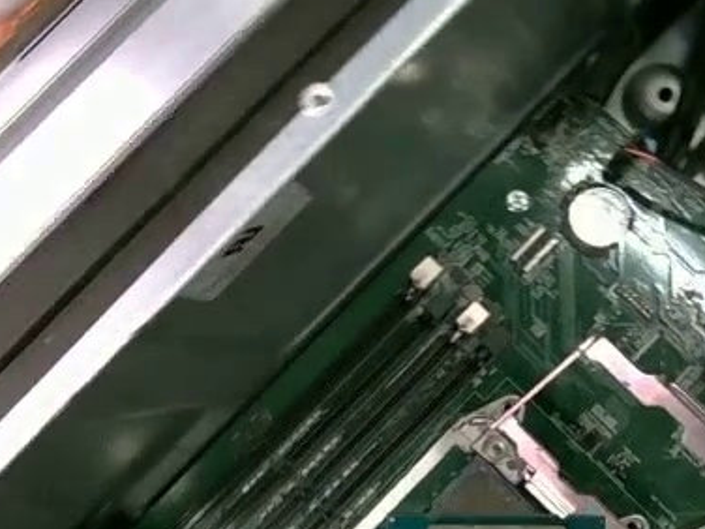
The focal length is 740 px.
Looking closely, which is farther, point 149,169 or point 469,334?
point 469,334

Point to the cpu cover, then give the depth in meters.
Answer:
(700,434), 0.227 meters

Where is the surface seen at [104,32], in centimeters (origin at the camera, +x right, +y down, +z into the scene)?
(-9.4, -8.8, 30.3)

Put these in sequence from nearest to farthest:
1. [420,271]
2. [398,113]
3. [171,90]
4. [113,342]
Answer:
[113,342] → [398,113] → [420,271] → [171,90]

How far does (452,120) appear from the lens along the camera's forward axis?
19.3 cm

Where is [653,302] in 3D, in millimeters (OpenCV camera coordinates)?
(100, 13, 236)

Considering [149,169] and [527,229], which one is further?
[527,229]

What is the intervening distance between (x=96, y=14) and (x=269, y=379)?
0.526ft

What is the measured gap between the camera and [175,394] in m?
0.192

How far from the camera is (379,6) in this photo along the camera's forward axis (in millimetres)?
106

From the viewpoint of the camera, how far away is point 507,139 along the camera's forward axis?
0.253 metres

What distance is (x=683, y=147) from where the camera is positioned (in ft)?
0.836

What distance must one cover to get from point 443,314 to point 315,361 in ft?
0.148

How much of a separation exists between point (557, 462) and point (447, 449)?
0.120 ft

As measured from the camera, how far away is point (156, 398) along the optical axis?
0.182m

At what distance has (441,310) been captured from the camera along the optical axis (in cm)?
22.8

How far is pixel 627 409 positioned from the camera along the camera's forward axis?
0.232 meters
